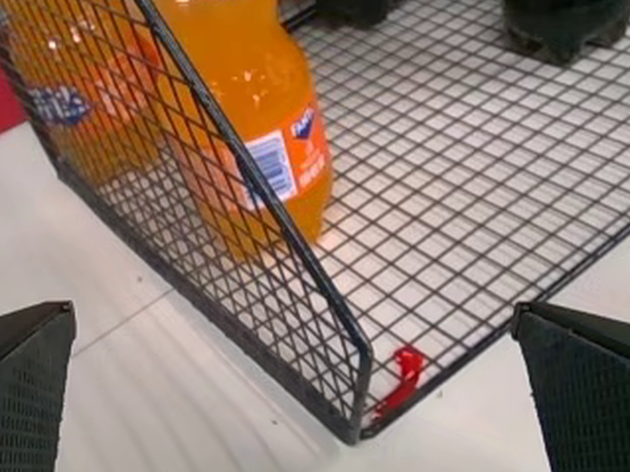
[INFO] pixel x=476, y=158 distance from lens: 0.368 meters
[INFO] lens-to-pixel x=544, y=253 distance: 0.315 meters
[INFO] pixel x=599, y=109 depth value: 0.378 meters
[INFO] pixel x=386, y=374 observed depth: 0.285 meters
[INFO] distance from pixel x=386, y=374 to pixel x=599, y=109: 0.177 meters
